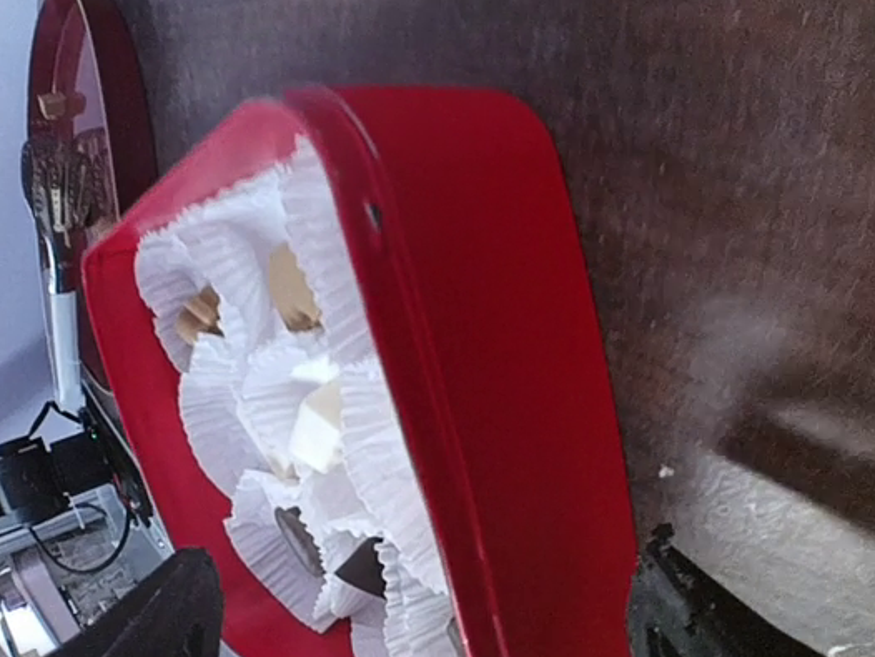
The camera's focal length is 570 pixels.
on the wrist cam picture how far up or down is the red box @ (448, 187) from where the fingers aim
I need it in inches.
2.5 inches up

Given the gripper's current pointing direction, how far ahead of the fingertips is the red box? I need it in inches.
1.0 inches

